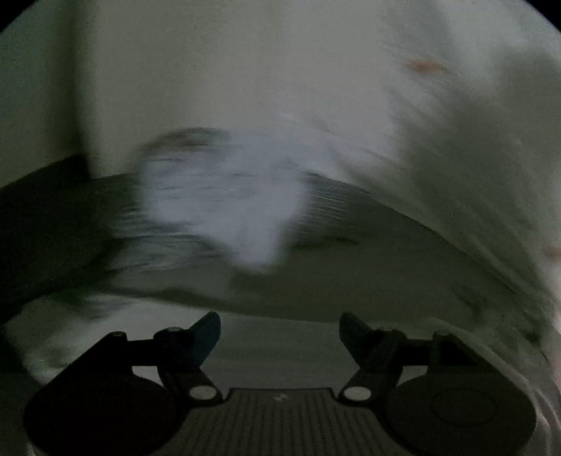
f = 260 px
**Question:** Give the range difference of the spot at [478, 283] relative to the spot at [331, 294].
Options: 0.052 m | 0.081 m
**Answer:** 0.081 m

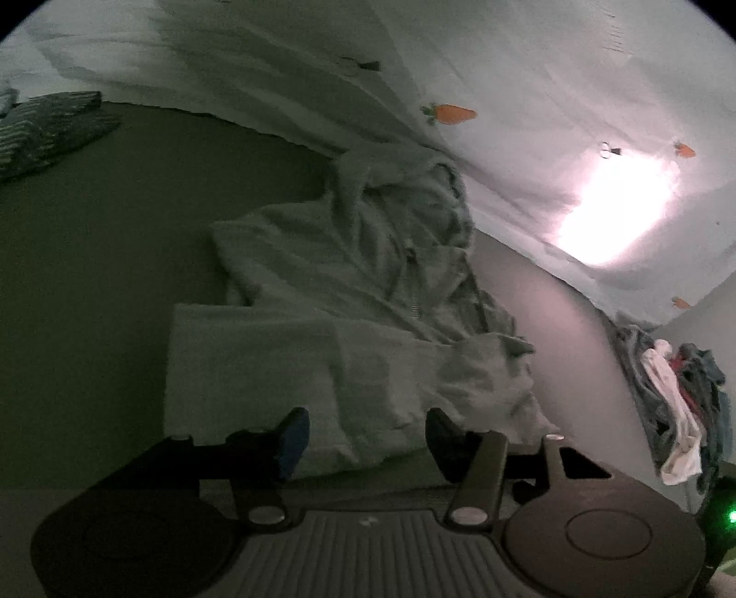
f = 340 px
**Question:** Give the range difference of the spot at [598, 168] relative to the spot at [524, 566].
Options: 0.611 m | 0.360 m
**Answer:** 0.360 m

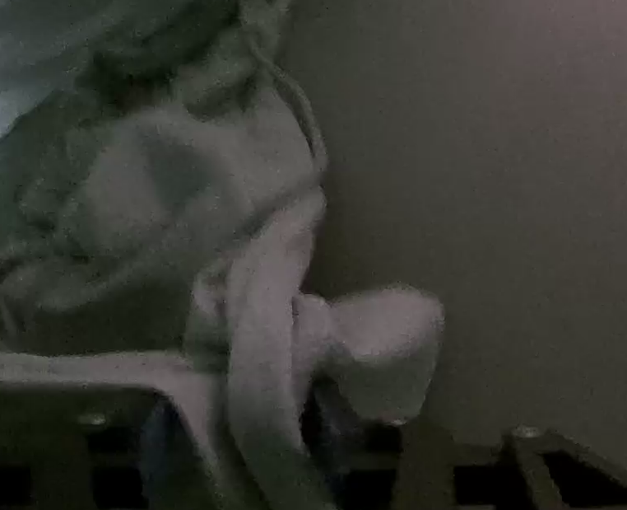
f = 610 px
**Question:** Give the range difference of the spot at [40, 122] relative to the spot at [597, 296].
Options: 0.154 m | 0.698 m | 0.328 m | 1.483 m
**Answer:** 0.328 m

